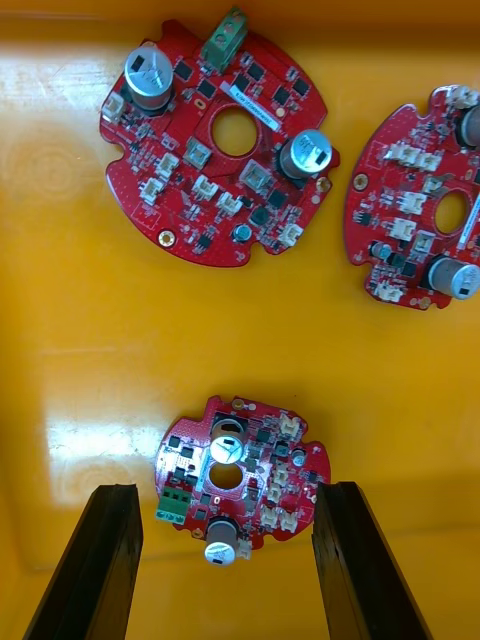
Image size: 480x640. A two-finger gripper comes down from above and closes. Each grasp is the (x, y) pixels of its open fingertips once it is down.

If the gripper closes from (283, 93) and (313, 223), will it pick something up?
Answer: Yes

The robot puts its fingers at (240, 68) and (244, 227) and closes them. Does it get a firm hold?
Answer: No

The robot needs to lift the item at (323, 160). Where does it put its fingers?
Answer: [[274, 115], [321, 202]]

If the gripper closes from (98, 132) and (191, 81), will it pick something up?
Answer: Yes

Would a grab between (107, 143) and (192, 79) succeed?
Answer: Yes

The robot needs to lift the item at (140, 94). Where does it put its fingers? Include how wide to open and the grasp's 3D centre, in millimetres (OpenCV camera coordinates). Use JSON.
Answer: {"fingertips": [[96, 134], [178, 54]], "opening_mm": 42, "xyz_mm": [-34, -78, 141]}

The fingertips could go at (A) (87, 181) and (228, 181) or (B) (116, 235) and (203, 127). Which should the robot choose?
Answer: B

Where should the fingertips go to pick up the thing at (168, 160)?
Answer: [[130, 221], [188, 139]]

